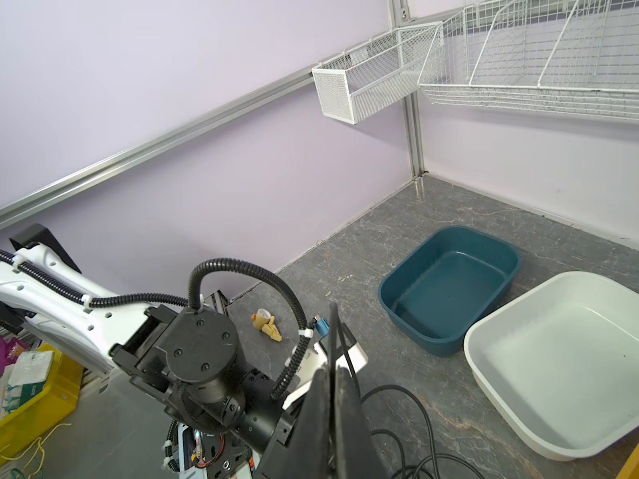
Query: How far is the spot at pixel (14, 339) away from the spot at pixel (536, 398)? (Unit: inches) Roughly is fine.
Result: 42 inches
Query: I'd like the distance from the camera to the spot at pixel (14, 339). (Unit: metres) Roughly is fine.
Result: 0.67 metres
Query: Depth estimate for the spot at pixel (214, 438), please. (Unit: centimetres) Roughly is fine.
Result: 48 centimetres
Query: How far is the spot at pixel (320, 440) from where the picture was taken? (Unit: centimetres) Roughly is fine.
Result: 6 centimetres
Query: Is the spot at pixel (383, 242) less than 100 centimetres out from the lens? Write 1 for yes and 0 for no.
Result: 1
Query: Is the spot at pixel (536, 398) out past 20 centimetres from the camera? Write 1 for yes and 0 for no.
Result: 1
